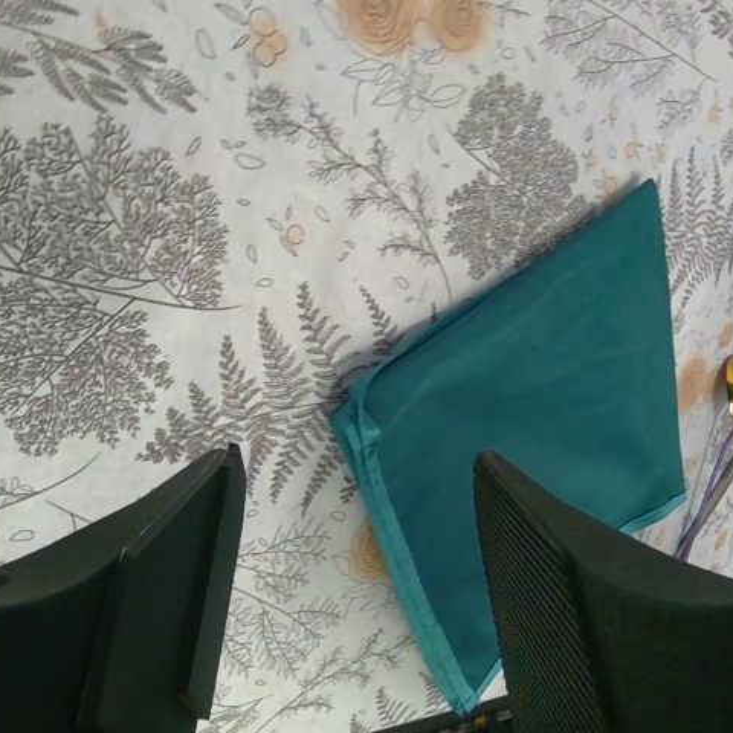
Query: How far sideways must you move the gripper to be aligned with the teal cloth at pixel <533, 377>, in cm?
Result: Right by 9.5 cm
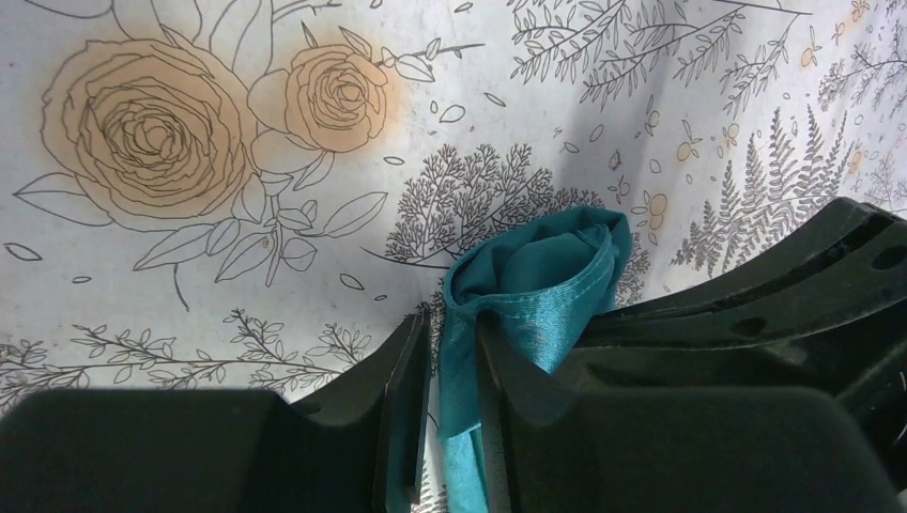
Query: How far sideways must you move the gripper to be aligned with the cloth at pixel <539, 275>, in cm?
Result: Right by 2.7 cm
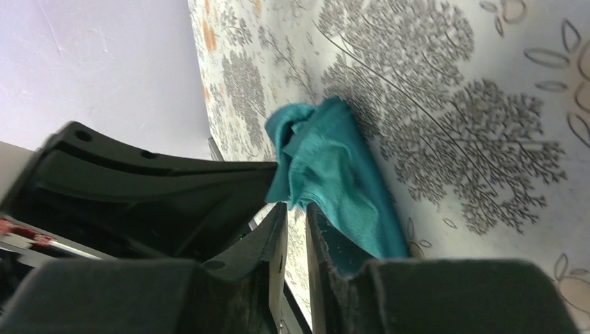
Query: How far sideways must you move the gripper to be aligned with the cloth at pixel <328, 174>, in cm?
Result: Right by 1.6 cm
